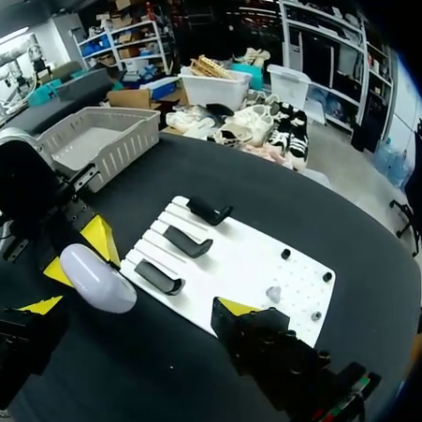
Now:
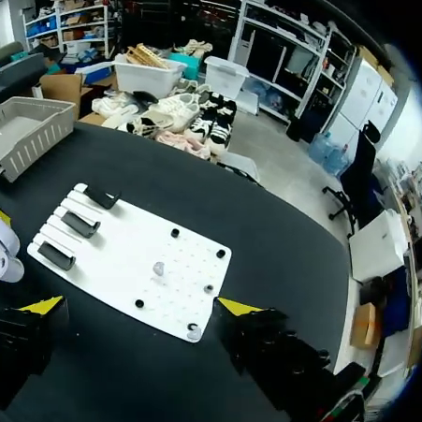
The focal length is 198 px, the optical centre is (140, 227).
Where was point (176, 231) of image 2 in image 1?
[287, 252]
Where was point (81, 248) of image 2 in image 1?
[186, 269]
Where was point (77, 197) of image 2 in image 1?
[176, 211]
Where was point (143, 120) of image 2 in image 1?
[224, 133]
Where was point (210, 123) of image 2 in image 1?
[287, 136]
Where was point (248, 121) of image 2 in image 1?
[315, 132]
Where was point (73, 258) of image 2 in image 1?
[181, 281]
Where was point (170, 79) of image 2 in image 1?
[239, 90]
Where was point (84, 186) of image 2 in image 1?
[185, 199]
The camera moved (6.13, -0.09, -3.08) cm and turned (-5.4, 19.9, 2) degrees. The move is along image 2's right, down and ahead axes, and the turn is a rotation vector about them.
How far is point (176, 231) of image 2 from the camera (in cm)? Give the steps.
Same point in image 1: (287, 252)
Lens distortion: too large to triangulate
Depth ≈ 30.3 cm
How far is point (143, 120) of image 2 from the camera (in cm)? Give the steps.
Same point in image 1: (224, 133)
Lens distortion: too large to triangulate
Depth ≈ 71.6 cm
